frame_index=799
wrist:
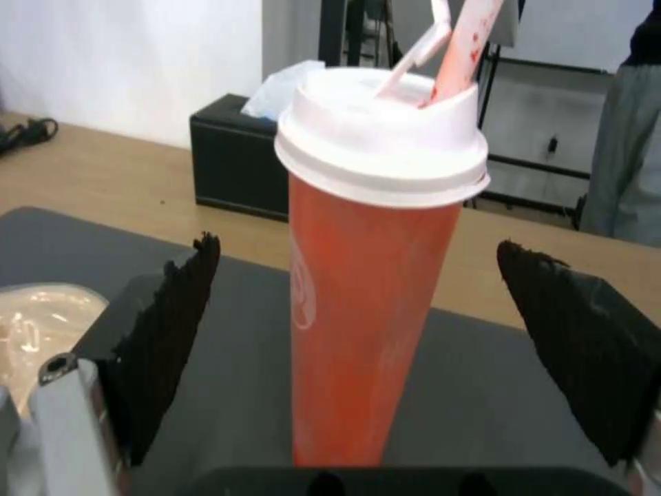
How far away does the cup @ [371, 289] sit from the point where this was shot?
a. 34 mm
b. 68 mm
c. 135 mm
c
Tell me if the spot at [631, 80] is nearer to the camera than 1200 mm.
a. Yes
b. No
a
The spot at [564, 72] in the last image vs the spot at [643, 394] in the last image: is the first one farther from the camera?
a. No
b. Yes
b
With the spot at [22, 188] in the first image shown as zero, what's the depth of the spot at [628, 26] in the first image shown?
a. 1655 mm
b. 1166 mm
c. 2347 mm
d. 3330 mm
a
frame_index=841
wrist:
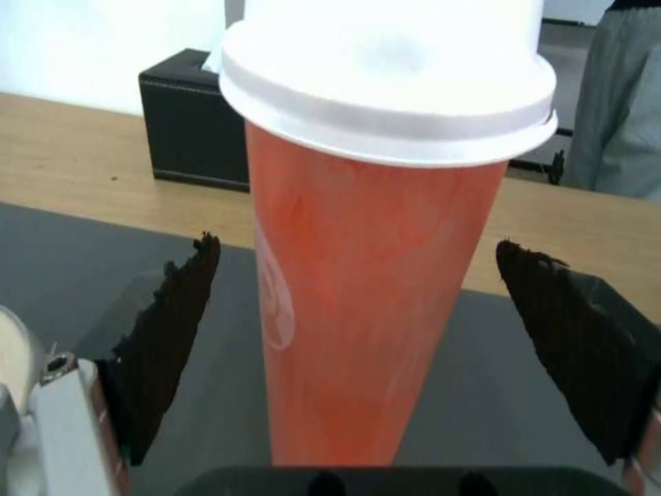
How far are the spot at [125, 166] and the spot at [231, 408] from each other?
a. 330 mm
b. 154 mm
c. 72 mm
a
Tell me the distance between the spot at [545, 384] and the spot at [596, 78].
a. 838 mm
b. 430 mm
a
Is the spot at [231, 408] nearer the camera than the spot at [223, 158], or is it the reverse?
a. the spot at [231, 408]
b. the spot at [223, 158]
a
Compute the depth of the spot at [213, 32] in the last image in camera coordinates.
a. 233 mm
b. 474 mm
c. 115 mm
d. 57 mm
b
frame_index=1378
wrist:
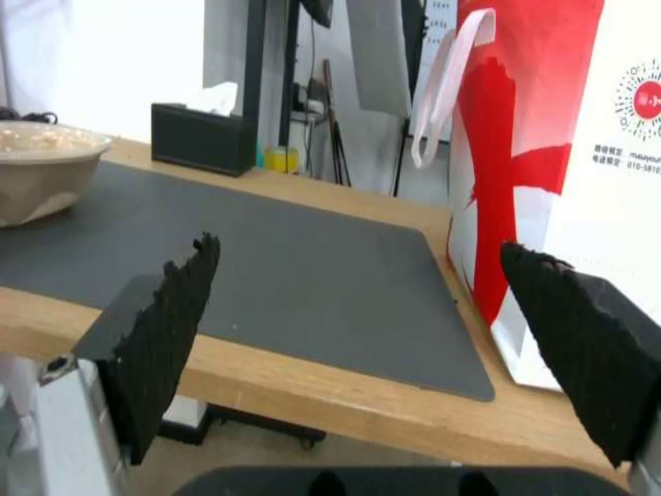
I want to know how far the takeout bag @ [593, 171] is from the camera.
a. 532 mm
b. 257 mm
b
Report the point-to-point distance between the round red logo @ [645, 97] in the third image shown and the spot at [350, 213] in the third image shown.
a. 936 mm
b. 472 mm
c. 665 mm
b
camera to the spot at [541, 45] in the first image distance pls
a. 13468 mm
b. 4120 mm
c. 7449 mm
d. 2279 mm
d
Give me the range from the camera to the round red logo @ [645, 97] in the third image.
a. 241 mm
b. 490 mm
a
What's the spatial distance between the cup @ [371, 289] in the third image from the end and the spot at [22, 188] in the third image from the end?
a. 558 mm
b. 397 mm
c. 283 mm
a
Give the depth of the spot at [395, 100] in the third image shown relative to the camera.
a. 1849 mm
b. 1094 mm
a
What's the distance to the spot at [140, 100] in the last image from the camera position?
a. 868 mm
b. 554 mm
a
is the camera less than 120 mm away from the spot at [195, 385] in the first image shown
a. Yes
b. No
b
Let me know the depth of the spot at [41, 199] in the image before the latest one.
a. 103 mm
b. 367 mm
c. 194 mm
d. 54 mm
b
